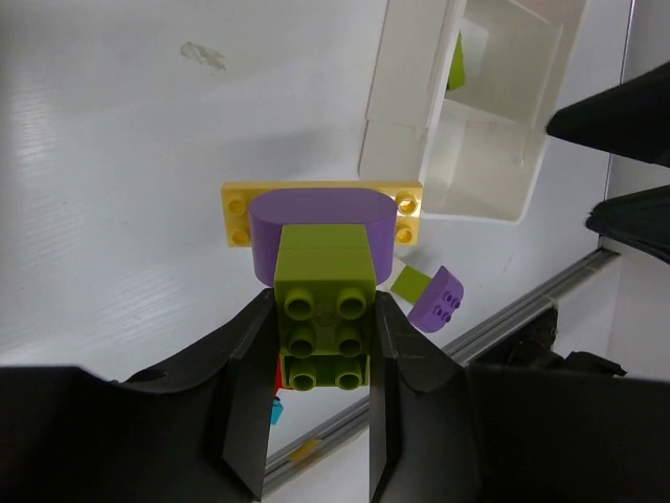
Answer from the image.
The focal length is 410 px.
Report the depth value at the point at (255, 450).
Looks like 11.0 cm.
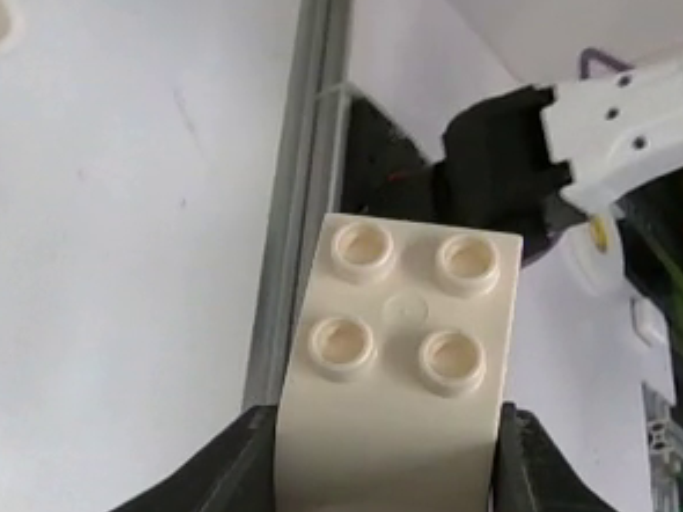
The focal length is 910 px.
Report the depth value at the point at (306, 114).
Looks like 60.1 cm.
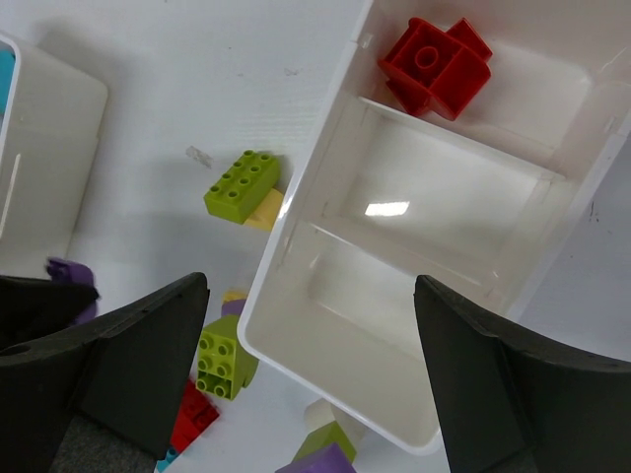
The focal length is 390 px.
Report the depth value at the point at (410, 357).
Looks like 30.9 cm.
